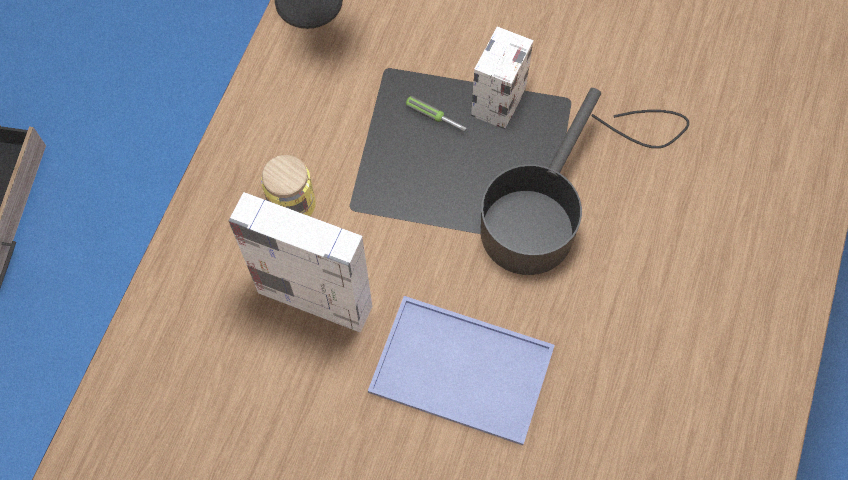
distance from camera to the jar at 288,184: 1.77 m
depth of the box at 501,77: 1.81 m
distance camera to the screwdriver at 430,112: 1.94 m
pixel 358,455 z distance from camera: 1.71 m
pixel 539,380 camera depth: 1.74 m
